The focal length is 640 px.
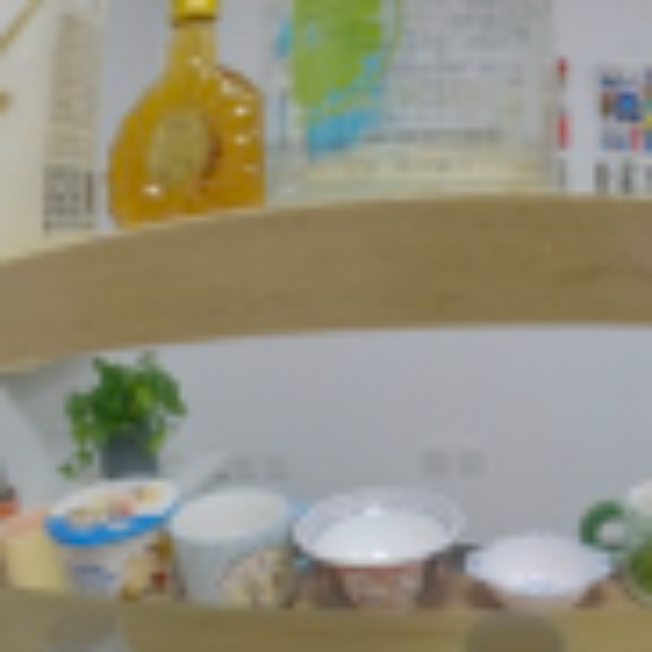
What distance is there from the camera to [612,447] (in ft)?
5.993

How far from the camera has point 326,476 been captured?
2077 mm

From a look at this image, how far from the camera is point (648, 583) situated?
0.468m

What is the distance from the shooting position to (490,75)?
0.216ft

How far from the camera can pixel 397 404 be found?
6.498ft

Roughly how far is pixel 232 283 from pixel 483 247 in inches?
0.84

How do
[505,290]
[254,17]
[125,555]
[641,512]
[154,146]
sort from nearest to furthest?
[505,290] → [154,146] → [641,512] → [125,555] → [254,17]

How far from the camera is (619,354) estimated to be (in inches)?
70.32

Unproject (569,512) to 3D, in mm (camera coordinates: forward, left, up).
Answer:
(1888, -797, -609)

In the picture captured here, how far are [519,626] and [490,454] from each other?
6.332 ft

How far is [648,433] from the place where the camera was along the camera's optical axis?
1.790m

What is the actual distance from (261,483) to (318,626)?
1.926 metres

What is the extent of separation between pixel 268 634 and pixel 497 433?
5.769ft

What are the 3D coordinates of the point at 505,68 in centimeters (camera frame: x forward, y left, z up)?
(6.7, -1.8, 3.1)

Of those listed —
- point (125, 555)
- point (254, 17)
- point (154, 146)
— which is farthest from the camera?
point (254, 17)

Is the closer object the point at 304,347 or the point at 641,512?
the point at 641,512

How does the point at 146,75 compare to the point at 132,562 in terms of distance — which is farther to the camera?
the point at 146,75

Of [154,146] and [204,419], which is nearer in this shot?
[154,146]

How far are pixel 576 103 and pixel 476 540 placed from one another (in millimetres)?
1472

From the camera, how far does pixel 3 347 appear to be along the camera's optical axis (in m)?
0.064

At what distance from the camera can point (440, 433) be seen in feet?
6.427

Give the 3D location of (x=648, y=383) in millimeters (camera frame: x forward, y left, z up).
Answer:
(1773, -1000, -155)

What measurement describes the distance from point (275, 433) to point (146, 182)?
6.374 feet
